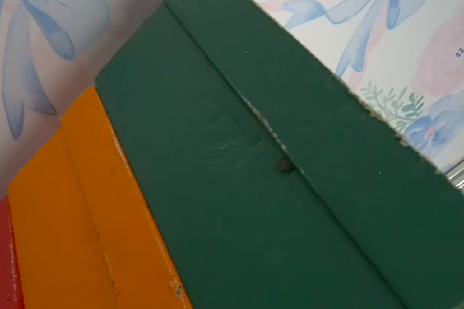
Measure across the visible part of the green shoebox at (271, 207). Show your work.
Physical span ≈ 11.5 cm
Edges: (189, 297), (365, 106)
Span in the image = √((365 - 189)² + (297 - 106)²) = 260 px
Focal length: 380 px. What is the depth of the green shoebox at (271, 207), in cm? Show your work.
Distance from the camera = focal length × physical span / span in the image = 380 × 11.5 / 260 = 16.8 cm
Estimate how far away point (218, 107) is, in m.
0.213
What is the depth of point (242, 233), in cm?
18.0
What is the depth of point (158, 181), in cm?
22.3
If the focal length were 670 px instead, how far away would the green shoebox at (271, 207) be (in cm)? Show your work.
Distance from the camera = focal length × physical span / span in the image = 670 × 11.5 / 260 = 29.6 cm
